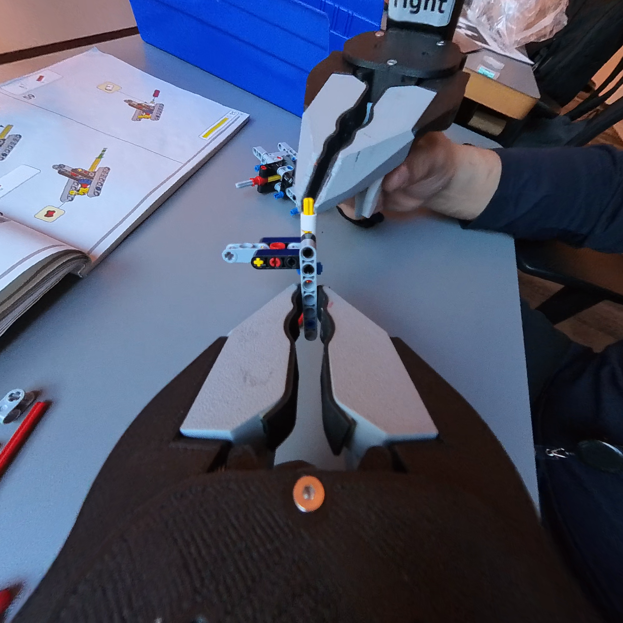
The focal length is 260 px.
(1) Camera-wise, point (370,382) or point (311,592), which is closer?
Solution: Point (311,592)
(2) Estimate depth: point (531,481).
Solution: 171 millimeters
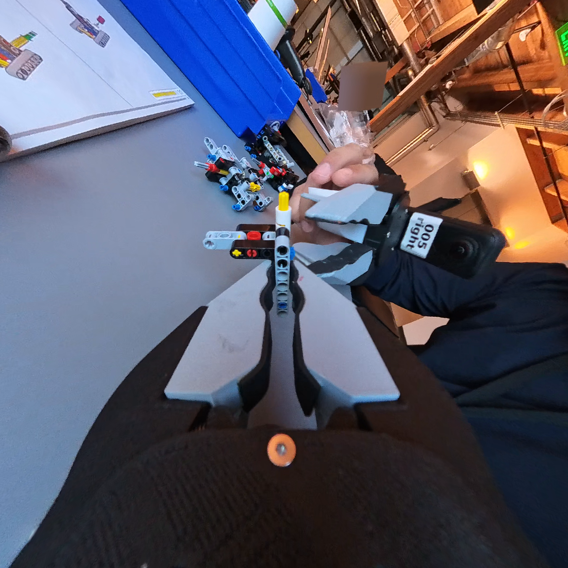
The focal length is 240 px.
(3) Camera-wise, point (527,510) or point (470,142), which is closer?
Solution: Point (527,510)
(4) Estimate depth: point (165,44).
Solution: 328 millimeters
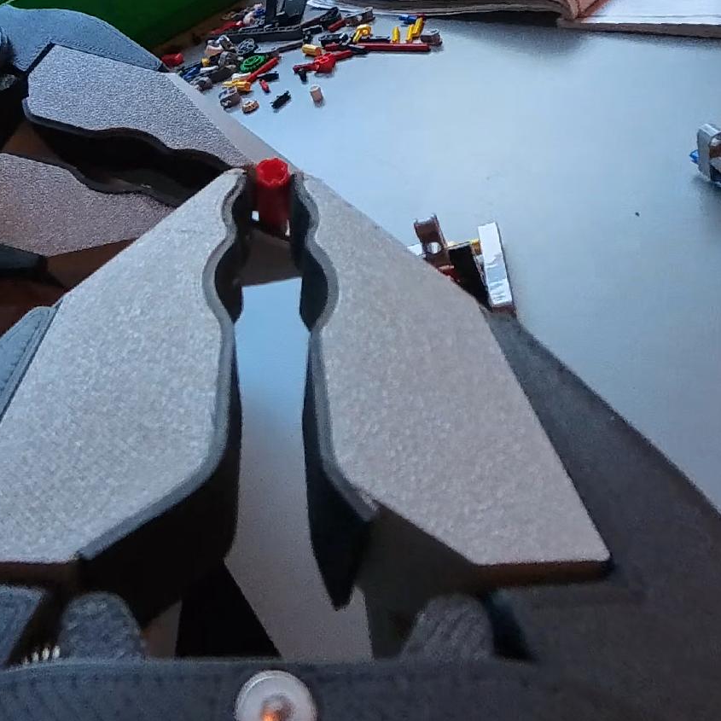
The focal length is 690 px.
(5) Camera-wise, point (506,324) or point (600,619), which is closer?
Solution: Point (600,619)
(6) Estimate depth: point (8,64).
Solution: 176 millimeters
